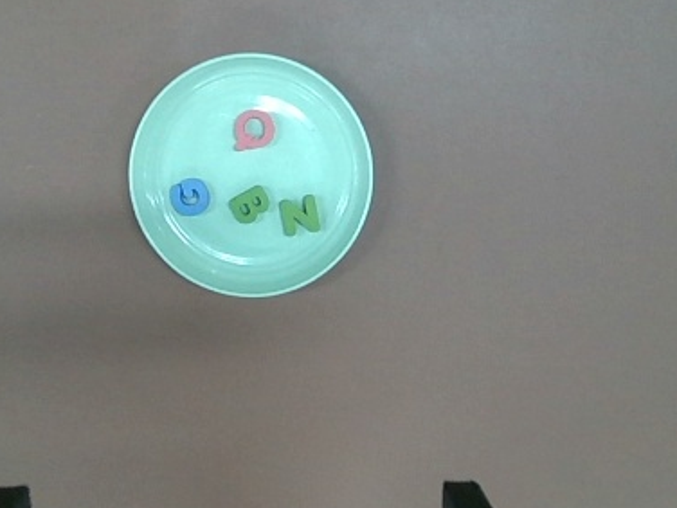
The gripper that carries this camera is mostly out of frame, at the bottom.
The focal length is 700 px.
The camera is separated from the mint green plate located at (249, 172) by 58.6 centimetres.
